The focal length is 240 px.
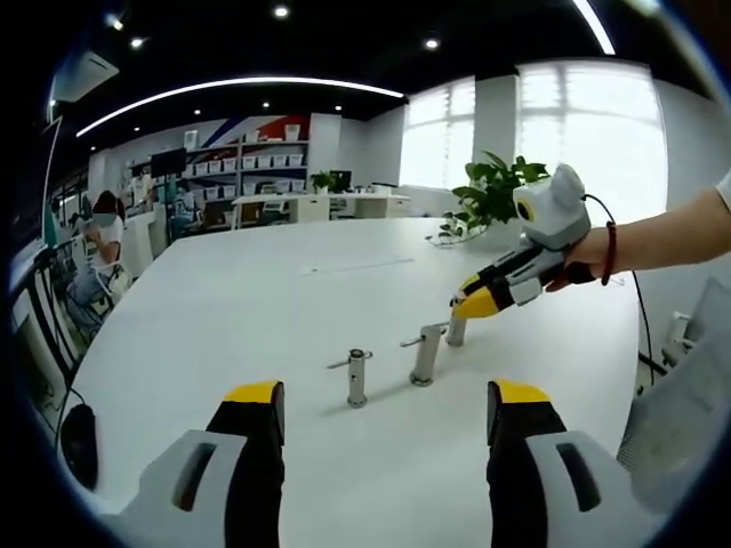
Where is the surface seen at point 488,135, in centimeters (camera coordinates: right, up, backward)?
(134.9, 178.4, -241.8)

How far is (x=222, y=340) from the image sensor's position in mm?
267

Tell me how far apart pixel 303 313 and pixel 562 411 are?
37.5 centimetres

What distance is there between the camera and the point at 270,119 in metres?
4.297

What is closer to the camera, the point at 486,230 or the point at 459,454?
the point at 459,454

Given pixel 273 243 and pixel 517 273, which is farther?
pixel 273 243

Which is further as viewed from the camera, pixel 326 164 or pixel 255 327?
pixel 326 164

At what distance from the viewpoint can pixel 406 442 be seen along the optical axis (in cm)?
17.0

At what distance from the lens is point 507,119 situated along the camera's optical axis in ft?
6.909

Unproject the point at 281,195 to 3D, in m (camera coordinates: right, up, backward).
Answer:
(-1.443, 1.208, -3.195)

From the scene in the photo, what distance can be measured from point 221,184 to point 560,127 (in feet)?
18.971

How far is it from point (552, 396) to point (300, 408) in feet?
0.900

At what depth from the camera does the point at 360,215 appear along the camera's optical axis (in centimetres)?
416.7

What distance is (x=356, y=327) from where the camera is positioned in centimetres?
33.1

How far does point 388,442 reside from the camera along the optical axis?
0.170 m

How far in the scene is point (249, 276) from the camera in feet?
1.514

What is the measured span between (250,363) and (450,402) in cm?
22.3
